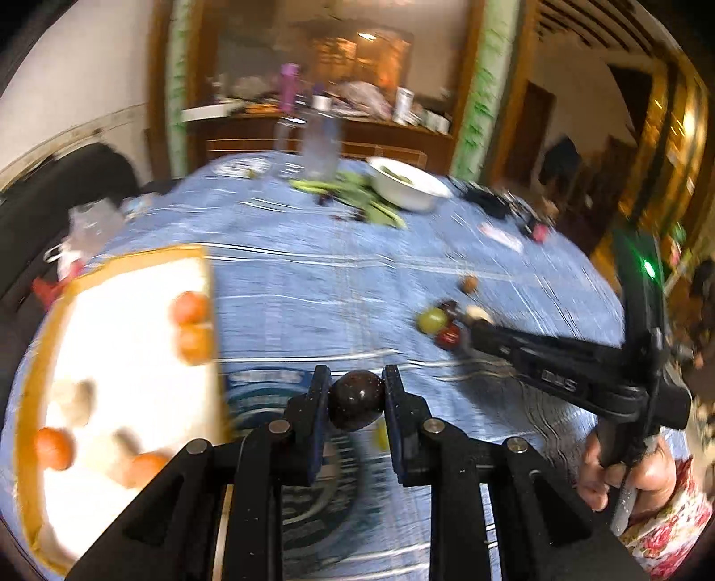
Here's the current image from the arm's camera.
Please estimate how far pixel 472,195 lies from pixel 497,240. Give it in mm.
about 166 millimeters
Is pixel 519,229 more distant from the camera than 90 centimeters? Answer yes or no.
no
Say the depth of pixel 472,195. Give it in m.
about 0.539 meters
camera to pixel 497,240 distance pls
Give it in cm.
about 43.3 centimeters
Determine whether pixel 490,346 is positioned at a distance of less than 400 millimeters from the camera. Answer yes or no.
yes
